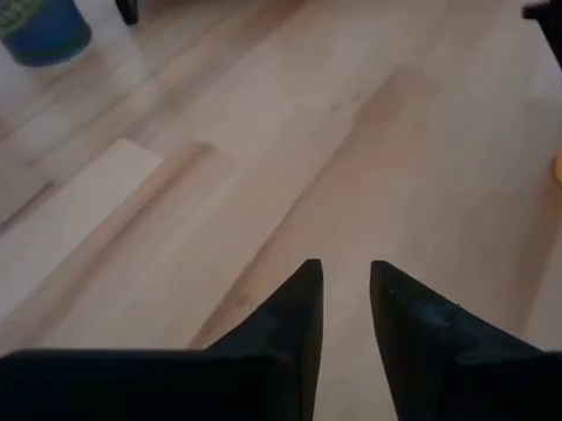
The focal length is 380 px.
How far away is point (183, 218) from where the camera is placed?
0.750ft

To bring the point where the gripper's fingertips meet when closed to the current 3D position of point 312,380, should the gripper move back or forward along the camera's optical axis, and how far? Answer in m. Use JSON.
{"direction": "back", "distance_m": 0.029}

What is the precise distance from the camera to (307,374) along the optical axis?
0.232 ft

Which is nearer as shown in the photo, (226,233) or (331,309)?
(331,309)

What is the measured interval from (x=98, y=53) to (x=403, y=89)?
0.245 meters

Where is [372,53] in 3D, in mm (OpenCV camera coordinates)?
(73, -124, 294)

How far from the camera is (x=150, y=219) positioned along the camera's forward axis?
0.755 feet

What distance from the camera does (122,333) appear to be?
196 millimetres

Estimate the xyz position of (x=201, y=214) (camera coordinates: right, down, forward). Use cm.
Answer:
(-4.6, 0.2, 22.9)

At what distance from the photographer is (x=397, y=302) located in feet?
0.257

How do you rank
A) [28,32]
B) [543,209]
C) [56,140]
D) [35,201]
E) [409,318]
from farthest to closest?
[28,32]
[56,140]
[35,201]
[543,209]
[409,318]

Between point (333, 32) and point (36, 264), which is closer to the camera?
point (36, 264)

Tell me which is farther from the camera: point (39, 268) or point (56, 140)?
point (56, 140)

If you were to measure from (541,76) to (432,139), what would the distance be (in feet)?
0.365

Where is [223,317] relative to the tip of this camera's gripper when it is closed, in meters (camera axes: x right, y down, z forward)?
(-0.049, 0.034, 0.087)

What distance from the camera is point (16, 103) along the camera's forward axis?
0.297 metres

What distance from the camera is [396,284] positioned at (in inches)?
3.31

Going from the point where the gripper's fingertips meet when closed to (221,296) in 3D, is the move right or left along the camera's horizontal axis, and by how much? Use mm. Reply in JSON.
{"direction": "left", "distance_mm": 51}

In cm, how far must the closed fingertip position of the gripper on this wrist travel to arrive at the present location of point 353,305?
9.0

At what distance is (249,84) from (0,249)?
0.187m

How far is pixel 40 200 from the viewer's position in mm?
245

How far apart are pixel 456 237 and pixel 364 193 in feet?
0.191

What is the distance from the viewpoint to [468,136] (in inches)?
9.56

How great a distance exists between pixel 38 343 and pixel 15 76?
0.224 m

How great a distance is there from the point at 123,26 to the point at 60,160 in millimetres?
149

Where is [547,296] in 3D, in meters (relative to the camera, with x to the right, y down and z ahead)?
(0.138, 0.045, 0.183)

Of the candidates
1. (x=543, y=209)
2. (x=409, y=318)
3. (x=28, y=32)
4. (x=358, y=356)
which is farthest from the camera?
(x=28, y=32)
